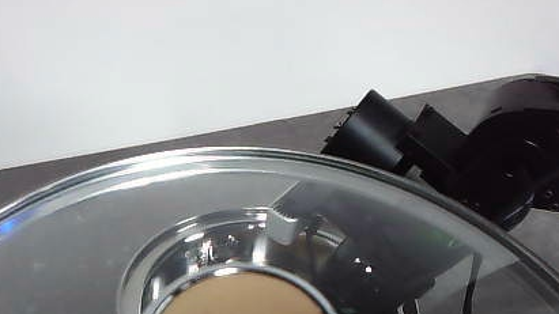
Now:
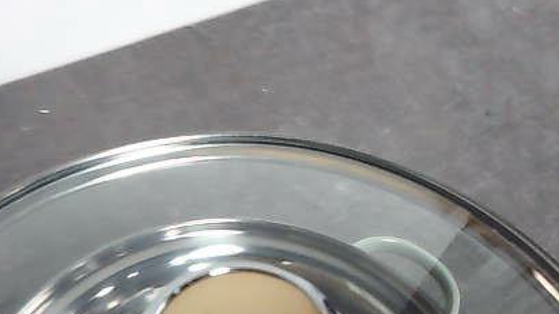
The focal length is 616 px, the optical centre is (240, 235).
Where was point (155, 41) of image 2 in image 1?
[258, 124]
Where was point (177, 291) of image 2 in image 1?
moved
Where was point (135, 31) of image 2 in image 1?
[244, 115]
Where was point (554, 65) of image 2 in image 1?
out of view
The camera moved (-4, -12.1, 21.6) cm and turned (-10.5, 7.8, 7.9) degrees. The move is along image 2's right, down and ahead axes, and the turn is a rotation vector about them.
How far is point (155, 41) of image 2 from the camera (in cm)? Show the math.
In image 1: (258, 124)
Lens distortion: small
Corrected for the turn = (258, 124) rotated by (10.5, -7.8, -7.9) degrees = (148, 5)
Shift in y = 5 - 41 = -36 px
Pixels from centre = 5 - 235 = -230 px
Depth = (focal length · move down - pixels from centre · move ahead) / shift = (616 · (-12.1) - (-230) · 21.6) / (-36) = (-7453.6 - (-4968)) / (-36) = -2485.6 / (-36) = 69.0 cm
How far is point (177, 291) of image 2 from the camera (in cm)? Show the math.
In image 1: it moved, so can't triangulate
Depth by eye ≈ 12.4 cm
